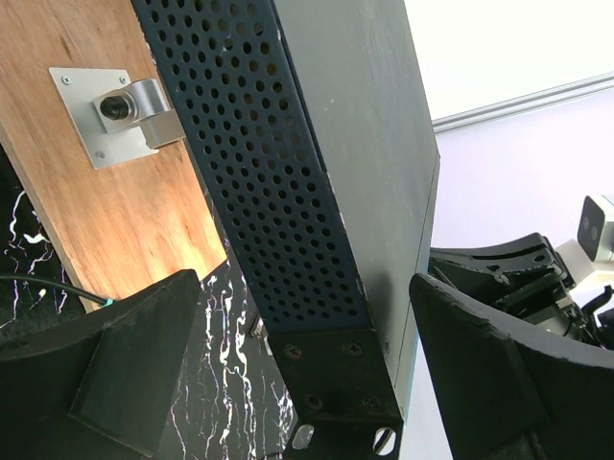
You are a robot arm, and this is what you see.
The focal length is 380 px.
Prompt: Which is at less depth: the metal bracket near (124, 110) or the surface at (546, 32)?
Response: metal bracket near (124, 110)

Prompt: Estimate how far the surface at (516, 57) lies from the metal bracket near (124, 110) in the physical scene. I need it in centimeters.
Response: 89.2

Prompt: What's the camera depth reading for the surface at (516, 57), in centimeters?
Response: 87.3

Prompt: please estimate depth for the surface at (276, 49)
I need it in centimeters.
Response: 10.0

